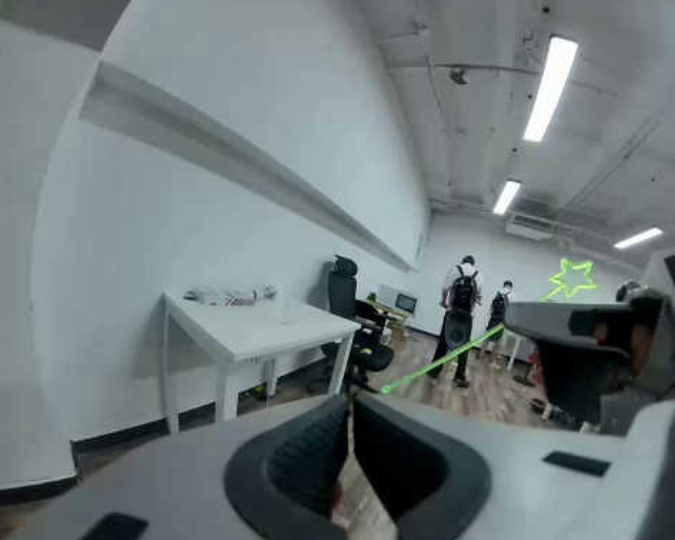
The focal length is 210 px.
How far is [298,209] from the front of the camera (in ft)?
4.85

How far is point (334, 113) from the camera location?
4.248 ft

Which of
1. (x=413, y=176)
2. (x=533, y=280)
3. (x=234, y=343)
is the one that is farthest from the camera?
(x=533, y=280)

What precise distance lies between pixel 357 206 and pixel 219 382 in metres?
1.65

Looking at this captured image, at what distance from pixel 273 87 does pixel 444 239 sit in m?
5.03

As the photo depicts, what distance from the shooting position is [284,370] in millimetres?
1628

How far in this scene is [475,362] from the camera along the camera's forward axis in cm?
329.1

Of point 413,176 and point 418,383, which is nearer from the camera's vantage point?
point 418,383

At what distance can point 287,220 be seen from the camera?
141.0 cm

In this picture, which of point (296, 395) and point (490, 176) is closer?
point (296, 395)

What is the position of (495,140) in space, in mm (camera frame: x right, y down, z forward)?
(2257, -1913, 2438)

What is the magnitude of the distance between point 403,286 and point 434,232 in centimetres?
169.2

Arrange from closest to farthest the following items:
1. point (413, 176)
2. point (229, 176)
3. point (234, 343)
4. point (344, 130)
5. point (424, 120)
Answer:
point (234, 343) → point (229, 176) → point (344, 130) → point (424, 120) → point (413, 176)

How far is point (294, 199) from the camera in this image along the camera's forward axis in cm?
142.5

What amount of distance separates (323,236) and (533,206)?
4533 mm

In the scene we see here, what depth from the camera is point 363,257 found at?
8.488 feet

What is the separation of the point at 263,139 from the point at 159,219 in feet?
1.92

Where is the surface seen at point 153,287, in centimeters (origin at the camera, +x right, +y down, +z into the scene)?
(-80.0, 6.6, 77.7)

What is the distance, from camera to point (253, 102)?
812 mm

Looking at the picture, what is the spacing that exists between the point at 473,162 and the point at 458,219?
201.2 cm

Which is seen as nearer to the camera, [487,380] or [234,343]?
[234,343]

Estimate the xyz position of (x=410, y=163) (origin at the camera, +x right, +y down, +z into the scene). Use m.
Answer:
(1.050, -1.572, 2.903)

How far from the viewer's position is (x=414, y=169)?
314.6cm
